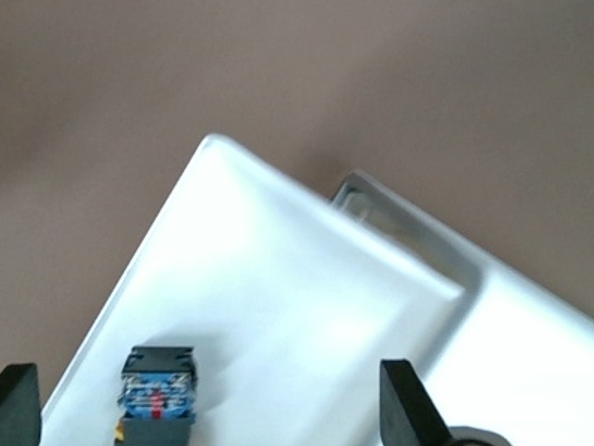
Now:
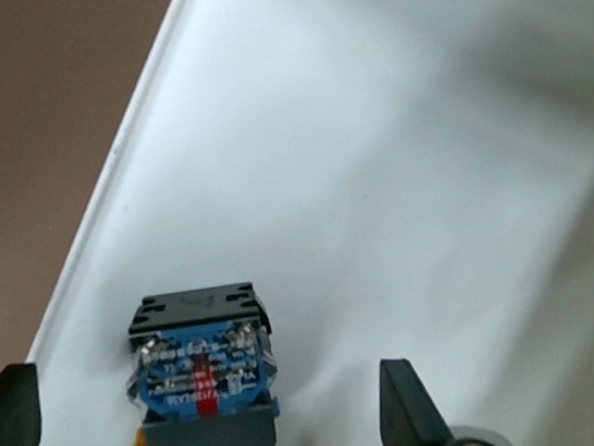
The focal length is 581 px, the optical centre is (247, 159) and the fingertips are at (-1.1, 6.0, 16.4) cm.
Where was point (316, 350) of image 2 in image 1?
[221, 390]
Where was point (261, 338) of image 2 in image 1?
[189, 384]
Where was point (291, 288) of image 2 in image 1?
[213, 354]
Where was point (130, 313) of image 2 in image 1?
[124, 356]
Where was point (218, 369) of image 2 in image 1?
[164, 396]
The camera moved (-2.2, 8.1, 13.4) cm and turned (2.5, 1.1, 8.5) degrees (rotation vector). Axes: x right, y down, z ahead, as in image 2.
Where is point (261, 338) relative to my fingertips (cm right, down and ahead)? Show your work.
Match in image 1: (189, 384)
Lens distortion: small
With the camera's turn undone = (189, 384) rotated by (-2.5, -1.1, -8.5) degrees = (213, 421)
Parallax in y = 421 − 338 = 83 px
Pixels from centre = 421 − 159 = 262 px
Depth = (focal length × move down − pixels from centre × move ahead) / parallax = (581 × 8.1 − 262 × 13.4) / 83 = (4706.1 − 3510.8) / 83 = 1195.3 / 83 = 14.4 cm
Right of the camera = (x − centre x) × depth / focal length = (261 − 247) × 14.4 / 581 = 0.3 cm
Down from the camera = (y − centre y) × depth / focal length = (338 − 159) × 14.4 / 581 = 4.4 cm
Offset = (right, down, depth) − fingertips = (0.3, 4.4, 14.4) − (-1.1, 6.0, 16.4) = (1.4, -1.6, -2.0) cm
If I closed now, would that point be between the fingertips? maybe
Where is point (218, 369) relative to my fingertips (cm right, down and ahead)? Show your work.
Match in image 1: (164, 396)
Lens distortion: small
With the camera's turn undone = (164, 396) rotated by (-2.5, -1.1, -8.5) degrees = (190, 437)
Parallax in y = 437 − 369 = 68 px
Pixels from centre = 437 − 159 = 278 px
Depth = (focal length × move down − pixels from centre × move ahead) / parallax = (581 × 8.1 − 278 × 13.4) / 68 = (4706.1 − 3725.2) / 68 = 980.9 / 68 = 14.4 cm
Right of the camera = (x − centre x) × depth / focal length = (218 − 247) × 14.4 / 581 = -0.7 cm
Down from the camera = (y − centre y) × depth / focal length = (369 − 159) × 14.4 / 581 = 5.2 cm
Offset = (right, down, depth) − fingertips = (-0.7, 5.2, 14.4) − (-1.1, 6.0, 16.4) = (0.4, -0.8, -2.0) cm
If I closed now, would that point be between the fingertips? yes
